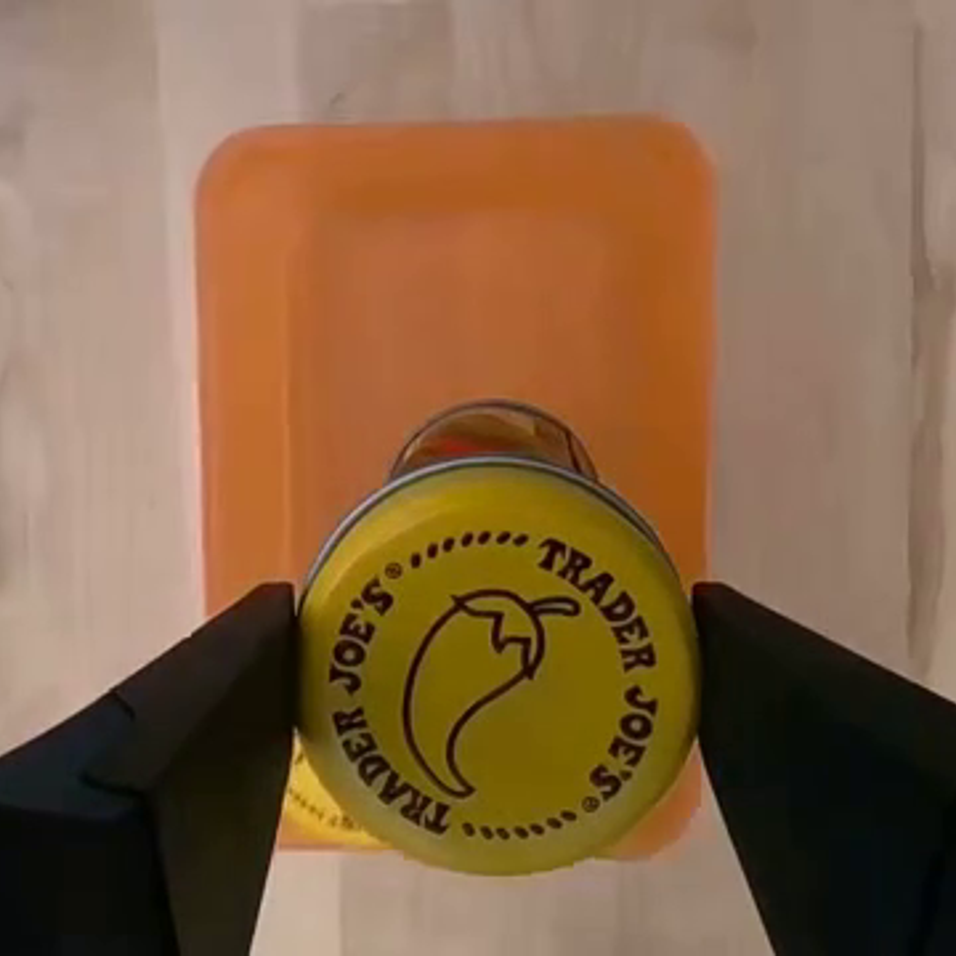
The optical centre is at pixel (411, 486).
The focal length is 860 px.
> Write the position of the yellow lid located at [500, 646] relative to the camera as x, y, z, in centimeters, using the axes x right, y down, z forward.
(1.0, 1.8, 9.5)
